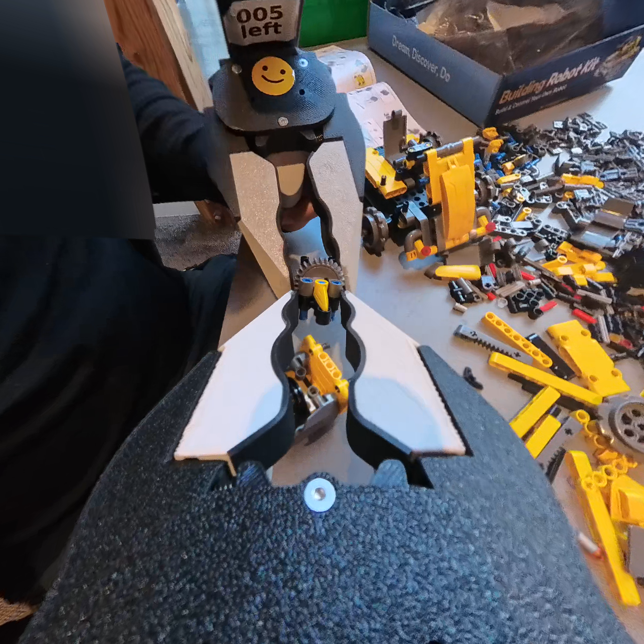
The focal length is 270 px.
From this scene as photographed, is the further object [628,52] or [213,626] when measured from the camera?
[628,52]

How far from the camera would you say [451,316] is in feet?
0.753

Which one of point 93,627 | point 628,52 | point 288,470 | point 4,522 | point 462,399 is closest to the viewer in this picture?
point 93,627

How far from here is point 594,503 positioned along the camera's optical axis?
0.156 metres

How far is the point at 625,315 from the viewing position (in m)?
0.210

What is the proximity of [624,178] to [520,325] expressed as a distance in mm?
217

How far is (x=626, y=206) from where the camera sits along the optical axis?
238 mm

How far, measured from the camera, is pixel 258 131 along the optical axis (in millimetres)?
159

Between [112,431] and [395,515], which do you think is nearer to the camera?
[395,515]

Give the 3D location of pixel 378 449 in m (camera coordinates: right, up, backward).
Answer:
(0.014, -0.032, -0.069)

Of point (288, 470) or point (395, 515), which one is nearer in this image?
point (395, 515)

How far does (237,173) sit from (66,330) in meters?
0.205

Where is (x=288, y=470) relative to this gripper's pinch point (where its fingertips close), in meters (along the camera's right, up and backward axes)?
(-0.022, -0.115, -0.032)

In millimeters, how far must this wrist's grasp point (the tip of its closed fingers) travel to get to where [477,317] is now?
151

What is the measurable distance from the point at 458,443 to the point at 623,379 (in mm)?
226

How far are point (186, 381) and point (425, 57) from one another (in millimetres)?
532

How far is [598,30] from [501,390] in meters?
0.436

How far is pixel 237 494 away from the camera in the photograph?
52 mm

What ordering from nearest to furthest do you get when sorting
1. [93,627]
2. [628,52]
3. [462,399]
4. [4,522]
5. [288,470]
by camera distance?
[93,627]
[462,399]
[288,470]
[4,522]
[628,52]

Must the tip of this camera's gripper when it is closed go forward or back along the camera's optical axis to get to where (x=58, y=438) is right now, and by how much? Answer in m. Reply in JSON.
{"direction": "forward", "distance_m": 0.072}

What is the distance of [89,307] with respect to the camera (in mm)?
247

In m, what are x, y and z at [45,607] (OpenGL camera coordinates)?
(-0.043, -0.044, -0.042)

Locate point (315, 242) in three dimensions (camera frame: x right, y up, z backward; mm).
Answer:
(-7, 83, -283)

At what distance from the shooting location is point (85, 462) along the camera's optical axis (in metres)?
0.242

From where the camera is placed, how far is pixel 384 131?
0.260m

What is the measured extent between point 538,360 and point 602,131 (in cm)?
34.4

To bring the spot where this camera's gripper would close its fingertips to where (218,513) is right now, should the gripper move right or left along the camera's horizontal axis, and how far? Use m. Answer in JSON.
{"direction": "left", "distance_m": 0.018}
